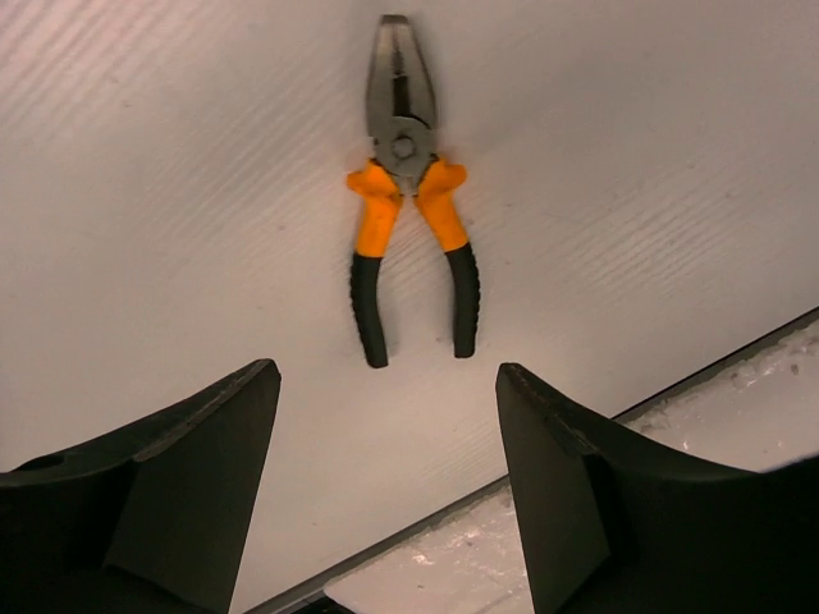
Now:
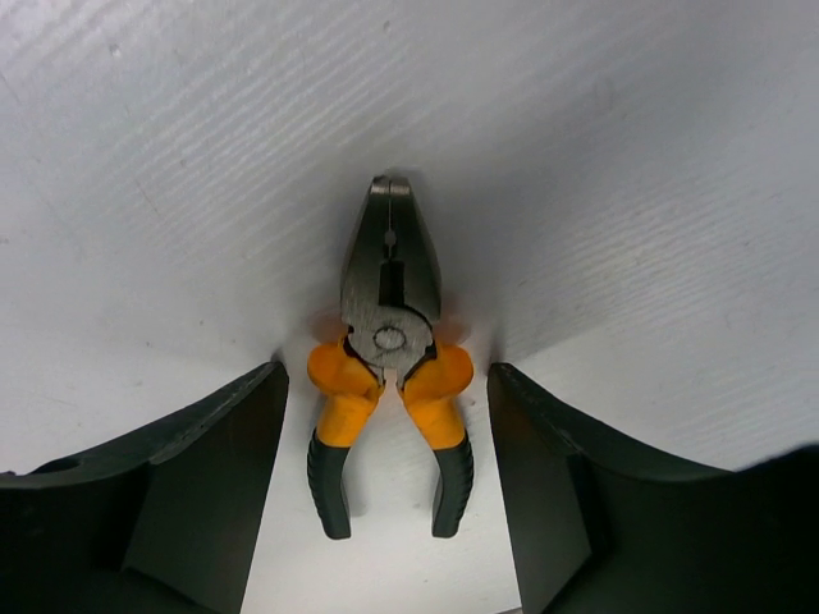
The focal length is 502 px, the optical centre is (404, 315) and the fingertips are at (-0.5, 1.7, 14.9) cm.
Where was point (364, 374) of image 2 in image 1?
[388, 182]
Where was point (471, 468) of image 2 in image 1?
[477, 276]
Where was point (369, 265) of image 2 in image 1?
[383, 85]
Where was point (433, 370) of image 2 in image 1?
[437, 170]
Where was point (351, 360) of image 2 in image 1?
[377, 169]
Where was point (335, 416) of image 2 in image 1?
[369, 224]
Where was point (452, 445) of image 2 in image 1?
[459, 246]
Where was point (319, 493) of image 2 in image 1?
[360, 313]
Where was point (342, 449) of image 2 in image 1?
[375, 260]
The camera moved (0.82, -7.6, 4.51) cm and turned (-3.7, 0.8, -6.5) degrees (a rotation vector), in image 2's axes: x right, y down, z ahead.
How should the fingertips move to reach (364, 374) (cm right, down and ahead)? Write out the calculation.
Match in image 1: (388, 182)
Lens distortion: small
With the camera's turn undone = (388, 182) rotated by (3.7, -0.8, 6.5) degrees = (398, 145)
Disparity in y = 145 - 374 = -229 px
Pixels from centre = 145 - 315 = -170 px
Depth = (focal length * move down - pixels from centre * move ahead) / disparity = (502 * (-7.6) - (-170) * 4.51) / (-229) = (-3815.2 - (-766.7)) / (-229) = -3048.5 / (-229) = 13.3 cm
Right of the camera = (x - centre x) * depth / focal length = (364 - 404) * 13.3 / 502 = -1.1 cm
Down from the camera = (y - centre y) * depth / focal length = (374 - 315) * 13.3 / 502 = 1.6 cm
From the fingertips = (right, down, depth) - fingertips = (-1.1, 1.6, 13.3) - (-0.5, 1.7, 14.9) = (-0.6, -0.1, -1.6) cm
Would the fingertips close on that exact spot? maybe
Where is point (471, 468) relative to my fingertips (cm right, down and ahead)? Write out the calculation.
Match in image 1: (477, 276)
Lens distortion: small
With the camera's turn undone = (477, 276) rotated by (3.7, -0.8, 6.5) degrees = (476, 252)
Disparity in y = 252 - 468 = -216 px
Pixels from centre = 252 - 315 = -63 px
Depth = (focal length * move down - pixels from centre * move ahead) / disparity = (502 * (-7.6) - (-63) * 4.51) / (-216) = (-3815.2 - (-284.13)) / (-216) = -3531.07 / (-216) = 16.3 cm
Right of the camera = (x - centre x) * depth / focal length = (471 - 404) * 16.3 / 502 = 2.2 cm
Down from the camera = (y - centre y) * depth / focal length = (468 - 315) * 16.3 / 502 = 5.0 cm
From the fingertips = (right, down, depth) - fingertips = (2.2, 5.0, 16.3) - (-0.5, 1.7, 14.9) = (2.7, 3.3, 1.4) cm
Would the fingertips close on that exact spot? no
